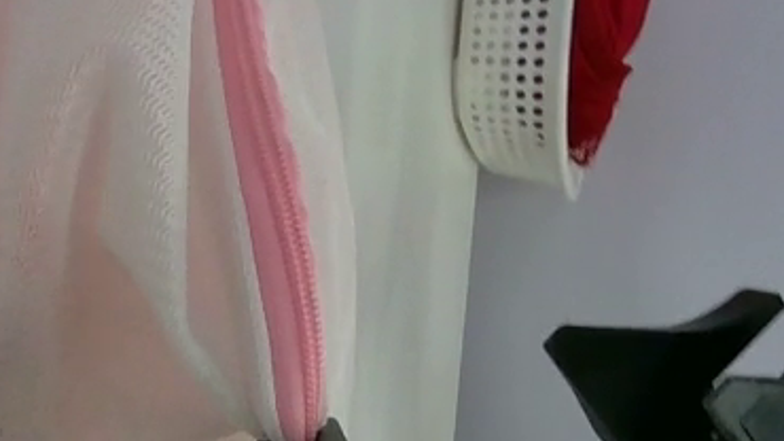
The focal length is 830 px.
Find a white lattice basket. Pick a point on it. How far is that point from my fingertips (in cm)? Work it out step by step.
Where the fingertips would meet: pixel (294, 436), depth ~ 14.9 cm
White lattice basket: pixel (511, 77), depth ~ 61.0 cm
Ahead = object depth - fingertip depth = 61.0 - 14.9 = 46.1 cm
Right of the fingertips ~ 15.5 cm
Down from the fingertips ~ -20.7 cm
Total distance = sqrt(ahead**2 + right**2 + down**2) = sqrt(46.1**2 + 15.5**2 + (-20.7)**2) = 52.9 cm
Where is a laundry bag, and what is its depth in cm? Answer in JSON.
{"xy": [54, 219], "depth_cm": 14.9}
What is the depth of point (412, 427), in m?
0.605
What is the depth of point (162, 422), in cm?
15.7
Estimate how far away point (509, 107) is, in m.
0.623
